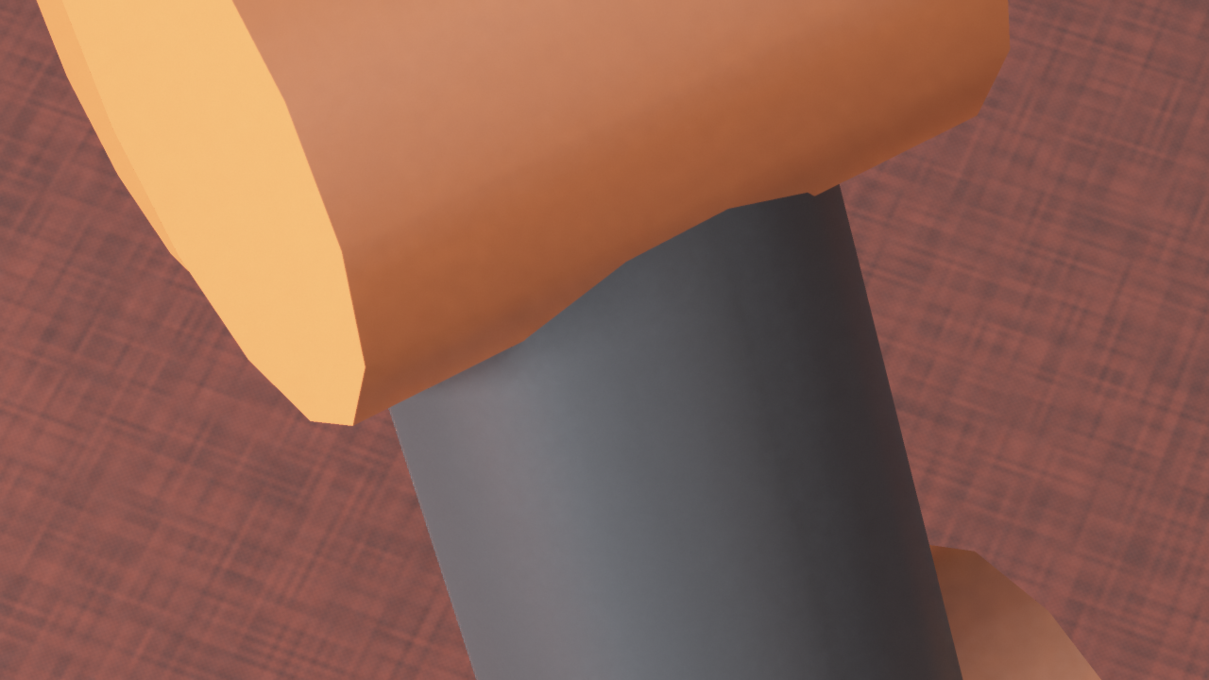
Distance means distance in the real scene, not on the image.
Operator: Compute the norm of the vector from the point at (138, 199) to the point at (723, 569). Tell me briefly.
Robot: Roughly 209 millimeters in a straight line.
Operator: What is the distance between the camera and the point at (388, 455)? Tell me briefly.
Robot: The point at (388, 455) sits about 883 millimeters away.
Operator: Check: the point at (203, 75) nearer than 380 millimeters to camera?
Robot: No.
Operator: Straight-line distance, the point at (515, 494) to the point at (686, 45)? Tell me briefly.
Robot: Straight line: 74 millimeters.
